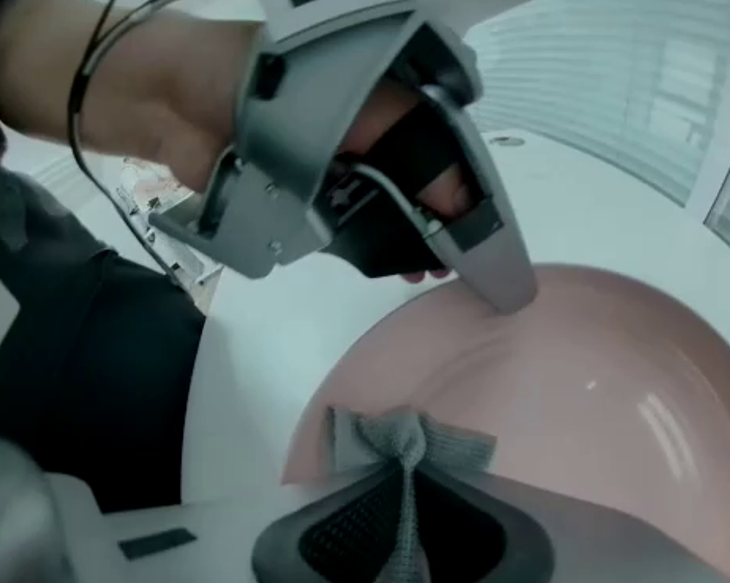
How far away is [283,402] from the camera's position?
163 mm

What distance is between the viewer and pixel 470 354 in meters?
0.123

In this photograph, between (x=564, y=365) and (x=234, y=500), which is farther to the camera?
(x=234, y=500)

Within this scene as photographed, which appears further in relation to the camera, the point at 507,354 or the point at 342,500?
the point at 507,354

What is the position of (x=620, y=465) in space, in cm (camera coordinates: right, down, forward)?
(12.6, 8.4, 5.6)

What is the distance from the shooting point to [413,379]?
0.409 feet

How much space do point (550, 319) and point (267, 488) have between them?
208mm

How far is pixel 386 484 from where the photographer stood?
6.2 cm

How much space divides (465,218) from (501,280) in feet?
0.124

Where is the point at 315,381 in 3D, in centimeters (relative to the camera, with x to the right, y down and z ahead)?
(-3.7, 6.3, 16.5)

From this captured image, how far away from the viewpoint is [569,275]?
0.104m

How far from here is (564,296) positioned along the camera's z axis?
0.348ft

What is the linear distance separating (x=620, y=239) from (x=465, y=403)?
21.4 centimetres

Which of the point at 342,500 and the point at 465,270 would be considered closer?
the point at 342,500

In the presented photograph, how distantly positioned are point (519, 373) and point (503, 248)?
7.1 centimetres

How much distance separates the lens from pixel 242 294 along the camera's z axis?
28.3 cm

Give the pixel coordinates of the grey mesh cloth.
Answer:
(411, 441)

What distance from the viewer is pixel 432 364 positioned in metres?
0.126
